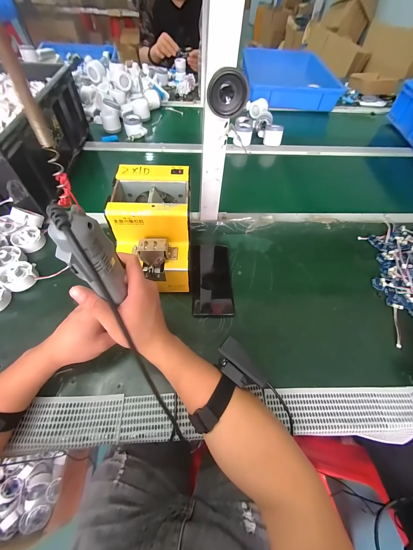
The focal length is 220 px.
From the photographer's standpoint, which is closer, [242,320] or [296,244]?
[242,320]

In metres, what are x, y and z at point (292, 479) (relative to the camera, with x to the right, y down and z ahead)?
(0.087, 0.207, 0.224)

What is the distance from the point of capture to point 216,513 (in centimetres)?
38.0

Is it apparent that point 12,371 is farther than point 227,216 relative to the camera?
No

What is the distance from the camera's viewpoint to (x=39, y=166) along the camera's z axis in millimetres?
496

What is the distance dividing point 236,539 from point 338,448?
0.588 m

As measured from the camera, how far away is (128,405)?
31.5 centimetres

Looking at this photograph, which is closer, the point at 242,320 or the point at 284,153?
the point at 242,320

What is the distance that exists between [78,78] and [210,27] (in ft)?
3.471

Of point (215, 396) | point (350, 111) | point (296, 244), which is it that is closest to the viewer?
point (215, 396)

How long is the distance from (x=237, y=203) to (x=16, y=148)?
2.231ft

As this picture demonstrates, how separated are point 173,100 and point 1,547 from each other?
4.931ft

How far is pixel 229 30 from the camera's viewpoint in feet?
0.906

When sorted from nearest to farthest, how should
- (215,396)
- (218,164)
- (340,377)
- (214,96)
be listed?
(215,396) < (214,96) < (340,377) < (218,164)

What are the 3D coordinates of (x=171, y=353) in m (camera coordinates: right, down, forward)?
(-0.044, 0.100, 0.283)

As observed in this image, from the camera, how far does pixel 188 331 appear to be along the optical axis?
37.6cm

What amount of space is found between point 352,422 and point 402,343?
16.7 centimetres

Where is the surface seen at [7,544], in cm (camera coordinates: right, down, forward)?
(-51.6, 70.1, 57.5)

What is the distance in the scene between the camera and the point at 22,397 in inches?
10.85

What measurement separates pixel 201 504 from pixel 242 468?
0.826 feet

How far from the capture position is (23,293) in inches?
16.38

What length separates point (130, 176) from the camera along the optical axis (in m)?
0.382

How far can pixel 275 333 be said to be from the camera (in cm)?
38.6
